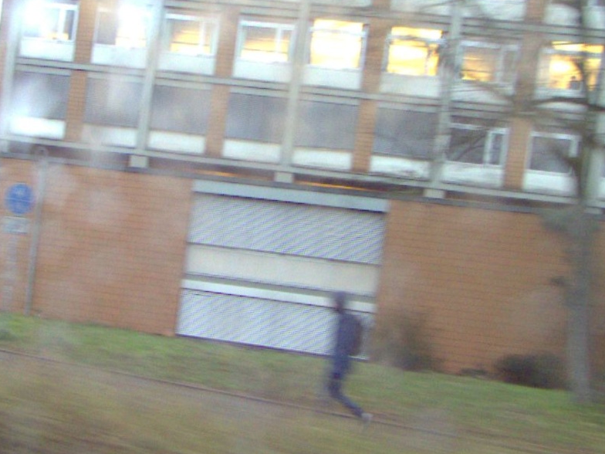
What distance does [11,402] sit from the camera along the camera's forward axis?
229 inches

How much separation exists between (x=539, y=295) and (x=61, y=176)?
47.9 ft

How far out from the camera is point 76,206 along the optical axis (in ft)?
76.5

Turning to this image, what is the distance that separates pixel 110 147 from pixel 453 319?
63.3 ft

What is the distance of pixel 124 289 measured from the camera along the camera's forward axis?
23014mm

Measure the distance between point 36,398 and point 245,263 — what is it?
17480 millimetres

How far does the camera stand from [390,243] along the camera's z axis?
23.2 metres

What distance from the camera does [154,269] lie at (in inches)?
910

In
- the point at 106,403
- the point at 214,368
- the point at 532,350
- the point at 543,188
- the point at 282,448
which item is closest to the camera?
the point at 282,448

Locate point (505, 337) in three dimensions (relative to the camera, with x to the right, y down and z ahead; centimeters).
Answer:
(572, 307, 2293)

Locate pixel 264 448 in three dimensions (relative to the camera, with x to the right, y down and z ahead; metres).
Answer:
(-0.26, 1.47, 5.20)

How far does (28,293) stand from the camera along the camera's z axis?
23.0 metres

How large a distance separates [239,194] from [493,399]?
37.5 feet

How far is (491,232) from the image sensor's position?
23.2 metres

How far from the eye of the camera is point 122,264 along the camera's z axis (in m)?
23.1

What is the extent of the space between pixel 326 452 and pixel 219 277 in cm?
1850

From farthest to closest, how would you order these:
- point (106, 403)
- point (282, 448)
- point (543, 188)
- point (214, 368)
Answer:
point (543, 188), point (214, 368), point (106, 403), point (282, 448)

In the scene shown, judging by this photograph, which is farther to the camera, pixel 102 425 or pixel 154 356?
pixel 154 356

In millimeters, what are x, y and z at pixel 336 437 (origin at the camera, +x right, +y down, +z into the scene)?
(209, 1254, 4733)

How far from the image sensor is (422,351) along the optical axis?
22763 mm

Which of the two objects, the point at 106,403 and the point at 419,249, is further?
the point at 419,249

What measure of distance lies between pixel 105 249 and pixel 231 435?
18.8 metres

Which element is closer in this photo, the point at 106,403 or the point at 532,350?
the point at 106,403
